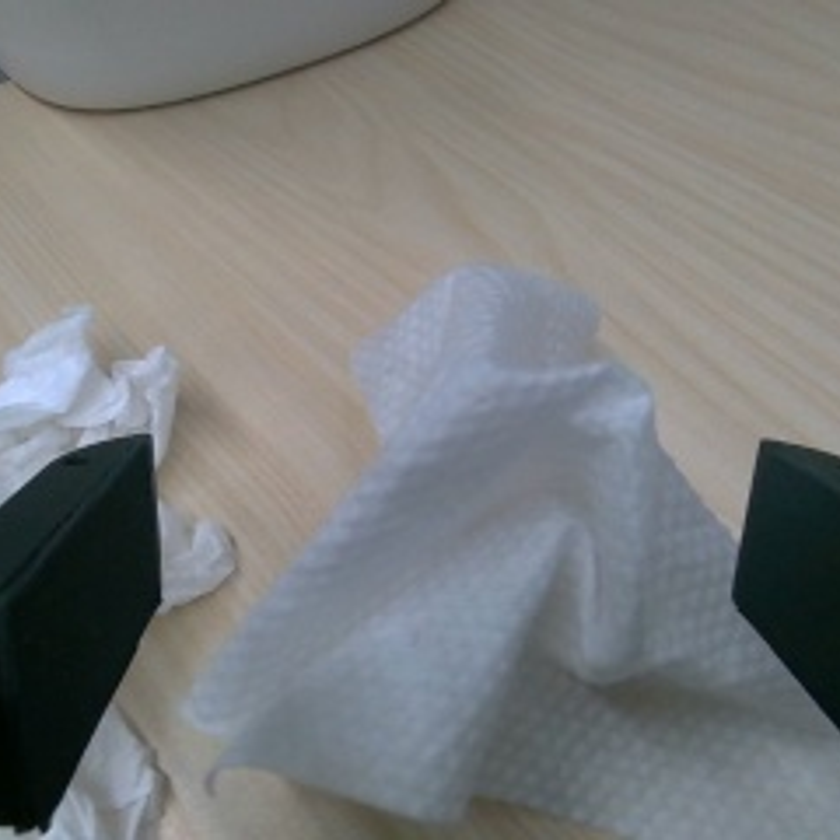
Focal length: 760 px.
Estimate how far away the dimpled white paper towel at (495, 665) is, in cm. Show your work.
Actual size: about 7.9 cm
Edge pixels: (303, 782), (722, 528)
Size in pixels = sqrt((722 - 303)^2 + (782 - 528)^2) = 490 px
Depth = focal length * actual size / size in pixels = 760 * 7.9 / 490 = 12.3 cm
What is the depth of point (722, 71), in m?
0.239
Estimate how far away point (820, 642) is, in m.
0.083
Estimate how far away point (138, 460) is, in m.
0.092
